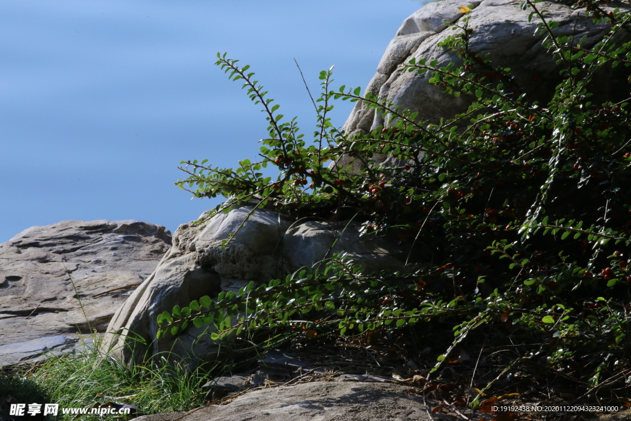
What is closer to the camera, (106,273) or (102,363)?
(102,363)

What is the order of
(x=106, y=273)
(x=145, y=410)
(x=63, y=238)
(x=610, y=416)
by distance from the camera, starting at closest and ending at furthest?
(x=610, y=416) < (x=145, y=410) < (x=106, y=273) < (x=63, y=238)

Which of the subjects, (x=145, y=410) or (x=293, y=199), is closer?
(x=145, y=410)

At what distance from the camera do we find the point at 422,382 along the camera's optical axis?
5324 mm

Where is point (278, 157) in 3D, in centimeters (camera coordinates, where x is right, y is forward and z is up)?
(-21, 596, 30)

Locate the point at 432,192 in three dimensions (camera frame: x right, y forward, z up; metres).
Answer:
(0.72, 6.47, 0.11)

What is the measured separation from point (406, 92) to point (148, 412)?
11.7 feet

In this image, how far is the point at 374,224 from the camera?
6.82 meters

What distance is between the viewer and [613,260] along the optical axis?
5289mm

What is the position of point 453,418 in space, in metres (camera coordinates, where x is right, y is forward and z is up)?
(0.57, 4.34, -0.86)

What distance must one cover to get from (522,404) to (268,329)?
1.84 meters

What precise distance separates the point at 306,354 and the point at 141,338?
120 cm

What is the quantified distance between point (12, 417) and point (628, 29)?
15.0ft

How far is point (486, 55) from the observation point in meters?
7.47

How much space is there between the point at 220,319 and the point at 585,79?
2.39 meters

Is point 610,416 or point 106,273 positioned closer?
point 610,416

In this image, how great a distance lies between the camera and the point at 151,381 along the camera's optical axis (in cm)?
639

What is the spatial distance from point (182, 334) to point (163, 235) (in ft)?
31.3

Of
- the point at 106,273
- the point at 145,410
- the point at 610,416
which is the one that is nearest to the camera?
the point at 610,416

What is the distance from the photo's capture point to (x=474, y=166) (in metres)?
6.23

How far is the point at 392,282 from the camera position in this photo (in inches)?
242

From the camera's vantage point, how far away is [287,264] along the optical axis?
7395 millimetres

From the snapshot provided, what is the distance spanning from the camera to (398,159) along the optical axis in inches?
316
